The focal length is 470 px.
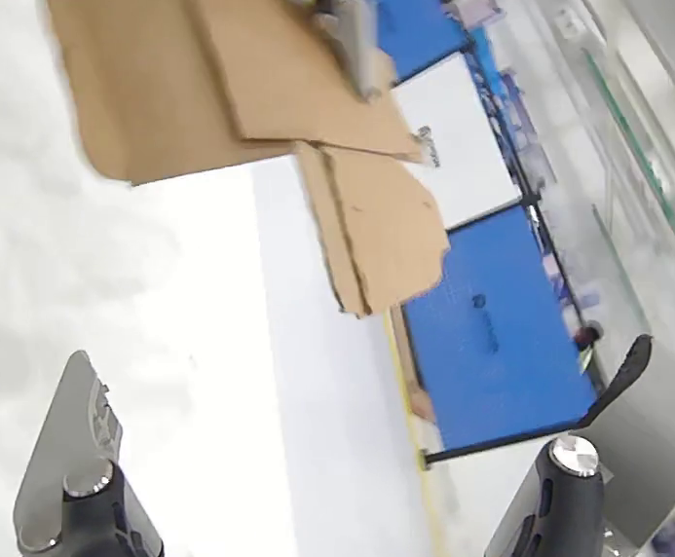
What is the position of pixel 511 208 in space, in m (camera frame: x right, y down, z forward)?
(1.064, -0.433, 2.947)

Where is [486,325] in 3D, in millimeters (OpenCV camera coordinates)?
(885, 301, 2853)

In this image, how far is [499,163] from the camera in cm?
305.3

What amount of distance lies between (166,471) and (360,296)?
10.33 inches

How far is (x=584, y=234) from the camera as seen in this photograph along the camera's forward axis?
14.404ft

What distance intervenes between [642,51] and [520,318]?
3326 millimetres

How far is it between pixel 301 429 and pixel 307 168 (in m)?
1.64

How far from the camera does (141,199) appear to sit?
18.50 inches

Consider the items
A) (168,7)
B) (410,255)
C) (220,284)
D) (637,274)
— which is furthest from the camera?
(637,274)

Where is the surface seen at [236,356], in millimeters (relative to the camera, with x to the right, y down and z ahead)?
(-114, 85, 498)

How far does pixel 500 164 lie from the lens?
304.6 cm

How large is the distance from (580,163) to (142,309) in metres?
4.79

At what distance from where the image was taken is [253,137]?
0.613 feet

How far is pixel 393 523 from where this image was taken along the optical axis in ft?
6.63

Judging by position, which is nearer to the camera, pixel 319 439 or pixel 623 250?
pixel 319 439

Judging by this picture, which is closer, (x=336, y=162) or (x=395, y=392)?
(x=336, y=162)

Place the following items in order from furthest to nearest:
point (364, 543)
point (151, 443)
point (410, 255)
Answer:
point (364, 543) > point (151, 443) > point (410, 255)

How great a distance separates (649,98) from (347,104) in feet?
16.92

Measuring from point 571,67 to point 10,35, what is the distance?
514.4 cm

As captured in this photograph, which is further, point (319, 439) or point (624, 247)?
point (624, 247)

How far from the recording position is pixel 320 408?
1.88 m

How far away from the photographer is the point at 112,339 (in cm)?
37.9

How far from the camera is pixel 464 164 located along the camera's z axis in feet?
10.36
